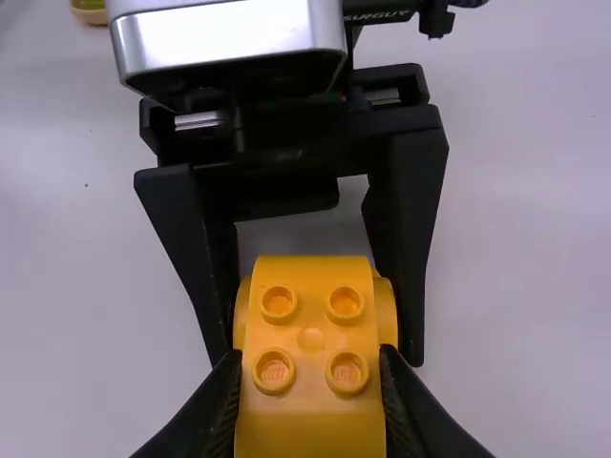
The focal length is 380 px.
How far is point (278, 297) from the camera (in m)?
0.096
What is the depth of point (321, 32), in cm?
7.7
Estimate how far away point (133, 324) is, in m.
0.156
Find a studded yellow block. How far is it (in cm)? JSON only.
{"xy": [315, 317], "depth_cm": 9.2}
